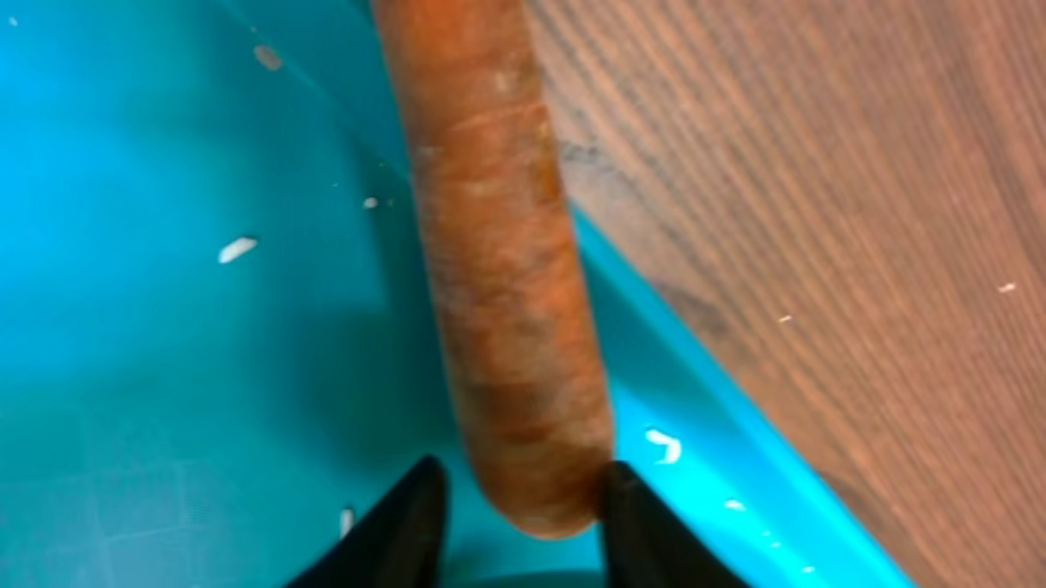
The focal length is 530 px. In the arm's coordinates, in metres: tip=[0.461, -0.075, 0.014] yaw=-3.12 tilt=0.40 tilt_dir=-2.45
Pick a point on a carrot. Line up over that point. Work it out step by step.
Carrot: pixel (510, 296)
Going straight down, the gripper lands at: (519, 484)
Offset right in the picture ≈ -0.003 m
Offset up in the picture ≈ 0.036 m
Picture right, in the arm's axes = (cos(yaw), sin(yaw)) = (cos(-3.12), sin(-3.12)) = (-1.000, -0.022)
Picture up, in the arm's axes = (-sin(yaw), cos(yaw)) = (0.022, -1.000)
Move = offset right * picture right + offset up * picture up = -0.003 * (-1.000, -0.022) + 0.036 * (0.022, -1.000) = (0.004, -0.036) m
Target = tip + move = (0.461, -0.075) + (0.004, -0.036) = (0.465, -0.111) m
Length of the move = sqrt(0.004^2 + (-0.036)^2) = 0.036 m
Lined up to begin with (within 0.02 m)? 0.036 >= 0.02, so no
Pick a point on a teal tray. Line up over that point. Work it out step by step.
Teal tray: pixel (223, 394)
Going straight down, the gripper lands at: (519, 484)
Offset right in the picture ≈ -0.050 m
Offset up in the picture ≈ 0.016 m
Picture right, in the arm's axes = (cos(yaw), sin(yaw)) = (cos(-3.12), sin(-3.12)) = (-1.000, -0.022)
Picture up, in the arm's axes = (-sin(yaw), cos(yaw)) = (0.022, -1.000)
Move = offset right * picture right + offset up * picture up = -0.050 * (-1.000, -0.022) + 0.016 * (0.022, -1.000) = (0.050, -0.015) m
Target = tip + move = (0.461, -0.075) + (0.050, -0.015) = (0.511, -0.090) m
Length of the move = sqrt(0.050^2 + (-0.015)^2) = 0.052 m
Lined up to begin with (within 0.02 m)? 0.052 >= 0.02, so no
